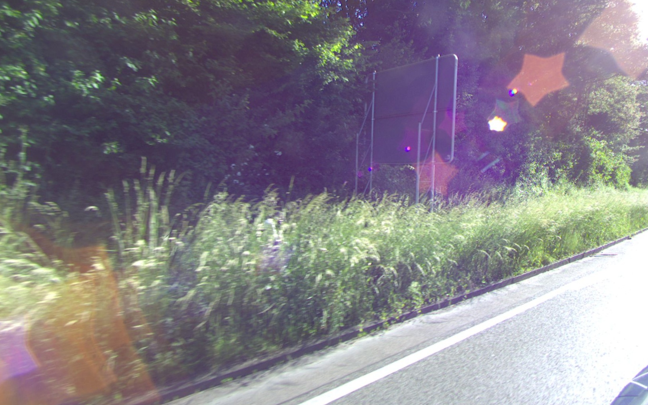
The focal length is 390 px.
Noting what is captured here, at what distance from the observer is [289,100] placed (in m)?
8.64

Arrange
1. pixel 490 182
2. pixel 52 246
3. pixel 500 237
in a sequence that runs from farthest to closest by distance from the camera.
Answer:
pixel 490 182, pixel 500 237, pixel 52 246

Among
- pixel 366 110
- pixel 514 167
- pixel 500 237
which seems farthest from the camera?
pixel 514 167

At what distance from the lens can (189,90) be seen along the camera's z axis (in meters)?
7.92

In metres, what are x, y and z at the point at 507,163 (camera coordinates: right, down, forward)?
(7.95, -1.63, 17.01)

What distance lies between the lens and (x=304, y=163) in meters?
8.63

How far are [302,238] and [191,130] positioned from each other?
292 centimetres

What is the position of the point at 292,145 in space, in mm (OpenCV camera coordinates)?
(-637, -1123, 8047)

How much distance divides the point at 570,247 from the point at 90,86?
384 inches

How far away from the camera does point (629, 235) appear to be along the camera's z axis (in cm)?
1263

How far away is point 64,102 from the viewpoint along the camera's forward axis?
18.5 feet

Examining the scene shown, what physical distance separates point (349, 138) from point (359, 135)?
68cm

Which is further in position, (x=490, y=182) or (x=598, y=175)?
(x=598, y=175)

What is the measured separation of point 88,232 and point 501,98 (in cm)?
2013

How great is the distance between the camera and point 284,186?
835cm

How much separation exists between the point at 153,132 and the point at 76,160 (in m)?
1.12

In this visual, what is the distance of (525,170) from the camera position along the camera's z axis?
1718cm

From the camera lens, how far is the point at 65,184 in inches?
227

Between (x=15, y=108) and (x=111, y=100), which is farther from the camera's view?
(x=111, y=100)

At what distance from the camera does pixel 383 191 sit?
10150 millimetres

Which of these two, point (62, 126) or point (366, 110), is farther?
point (366, 110)

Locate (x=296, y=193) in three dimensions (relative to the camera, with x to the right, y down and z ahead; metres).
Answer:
(-0.54, -0.18, 7.83)

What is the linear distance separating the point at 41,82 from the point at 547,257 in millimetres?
9157
